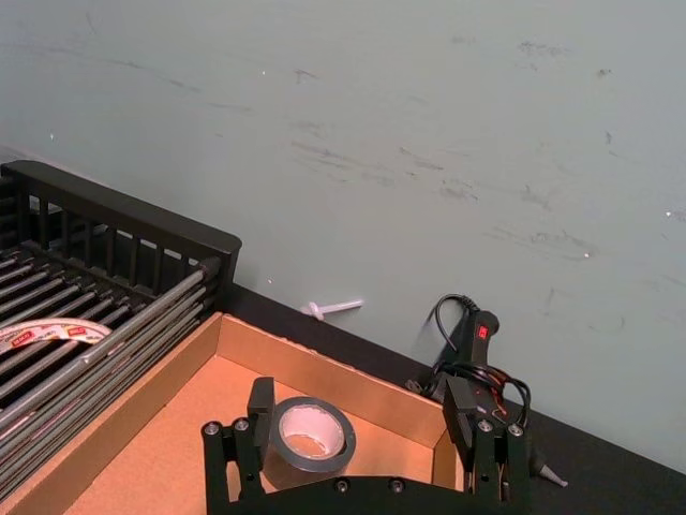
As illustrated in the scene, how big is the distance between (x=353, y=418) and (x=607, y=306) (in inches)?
9.11

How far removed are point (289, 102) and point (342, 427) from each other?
27.1cm

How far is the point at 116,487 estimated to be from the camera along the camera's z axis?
0.231 meters

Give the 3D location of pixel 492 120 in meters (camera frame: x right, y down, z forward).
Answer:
(0.115, -0.112, 0.328)

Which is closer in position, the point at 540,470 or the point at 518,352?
the point at 540,470

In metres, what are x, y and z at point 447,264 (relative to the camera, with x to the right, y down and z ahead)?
(0.092, 0.001, 0.380)

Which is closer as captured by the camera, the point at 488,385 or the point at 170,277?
the point at 488,385

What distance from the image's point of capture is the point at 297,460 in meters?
0.249

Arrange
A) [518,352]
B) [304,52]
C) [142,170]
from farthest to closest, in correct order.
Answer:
[142,170]
[518,352]
[304,52]

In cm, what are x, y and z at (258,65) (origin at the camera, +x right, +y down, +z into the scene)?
(-7.6, -17.4, 36.9)

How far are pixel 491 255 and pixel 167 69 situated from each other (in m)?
0.345

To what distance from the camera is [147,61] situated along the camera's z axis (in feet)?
1.314

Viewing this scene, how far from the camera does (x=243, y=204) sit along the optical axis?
42.2 cm

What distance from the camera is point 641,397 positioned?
370 mm

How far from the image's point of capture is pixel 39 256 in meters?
0.370

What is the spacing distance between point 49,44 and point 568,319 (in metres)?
0.569

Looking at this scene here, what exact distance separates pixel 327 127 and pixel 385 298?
0.168m

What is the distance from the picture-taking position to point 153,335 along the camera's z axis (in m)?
0.265

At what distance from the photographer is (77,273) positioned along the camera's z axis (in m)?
0.366

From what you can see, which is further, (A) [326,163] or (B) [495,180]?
(A) [326,163]

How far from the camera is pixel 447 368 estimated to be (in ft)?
1.113

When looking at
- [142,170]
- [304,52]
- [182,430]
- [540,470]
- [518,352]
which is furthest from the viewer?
[142,170]

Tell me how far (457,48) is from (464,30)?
1.3cm
